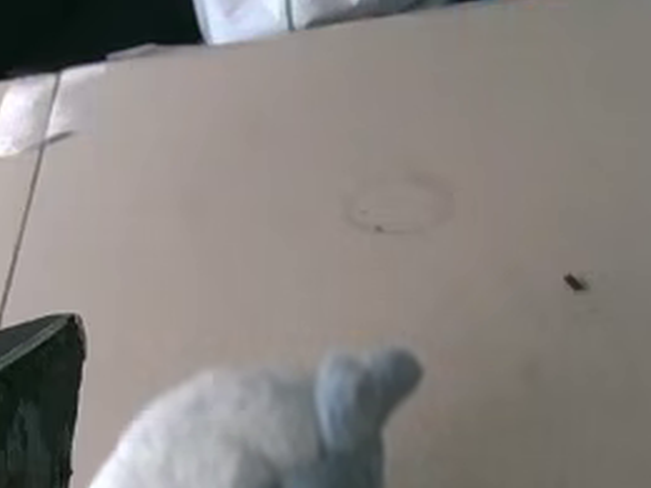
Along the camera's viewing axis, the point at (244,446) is 21cm out.
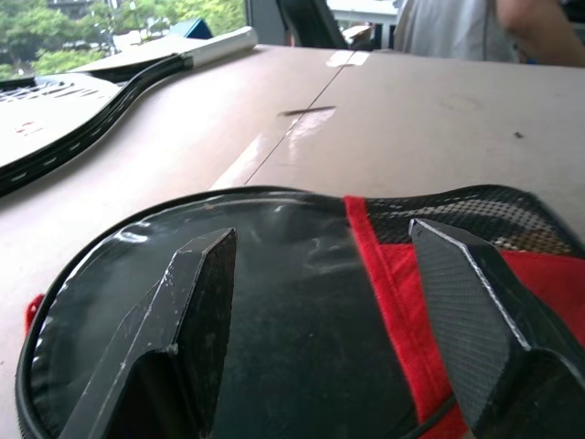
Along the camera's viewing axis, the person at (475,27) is 81cm out.
